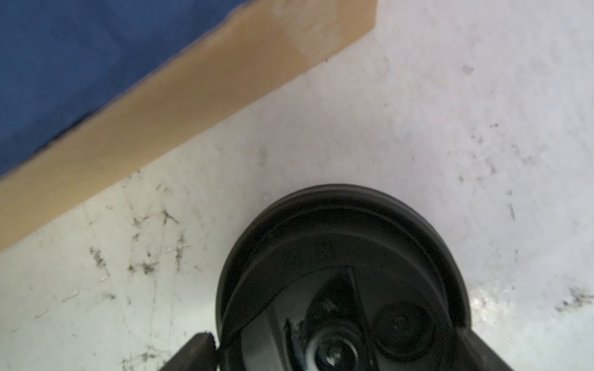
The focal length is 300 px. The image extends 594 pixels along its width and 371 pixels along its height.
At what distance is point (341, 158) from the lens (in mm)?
104

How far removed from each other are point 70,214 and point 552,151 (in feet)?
0.583

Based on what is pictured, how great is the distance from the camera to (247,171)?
0.112m

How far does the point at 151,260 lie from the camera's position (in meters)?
0.126

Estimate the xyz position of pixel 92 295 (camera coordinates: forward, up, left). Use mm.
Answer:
(134, -42, 82)

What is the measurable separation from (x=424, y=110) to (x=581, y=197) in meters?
0.058

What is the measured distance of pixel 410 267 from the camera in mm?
85

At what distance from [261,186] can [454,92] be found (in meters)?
0.073

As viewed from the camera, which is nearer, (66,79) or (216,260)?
(66,79)

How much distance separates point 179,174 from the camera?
0.387 feet

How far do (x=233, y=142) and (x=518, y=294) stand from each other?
11.3 centimetres

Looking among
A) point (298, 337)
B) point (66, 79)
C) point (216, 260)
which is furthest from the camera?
point (216, 260)

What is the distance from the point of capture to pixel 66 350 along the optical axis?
0.140 m

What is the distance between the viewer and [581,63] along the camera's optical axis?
8.4 cm

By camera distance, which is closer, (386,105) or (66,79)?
(66,79)

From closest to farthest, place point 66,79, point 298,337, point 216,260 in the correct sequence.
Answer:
1. point 66,79
2. point 298,337
3. point 216,260

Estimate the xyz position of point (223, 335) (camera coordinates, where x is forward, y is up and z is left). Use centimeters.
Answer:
(10.0, -4.4, 2.2)

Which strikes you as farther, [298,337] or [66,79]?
[298,337]

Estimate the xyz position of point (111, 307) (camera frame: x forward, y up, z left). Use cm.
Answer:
(13.3, -4.6, 7.4)

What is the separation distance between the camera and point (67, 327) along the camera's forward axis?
0.139 meters

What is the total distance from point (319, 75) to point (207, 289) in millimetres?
86

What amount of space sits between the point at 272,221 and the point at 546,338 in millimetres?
103

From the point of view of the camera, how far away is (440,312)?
85mm
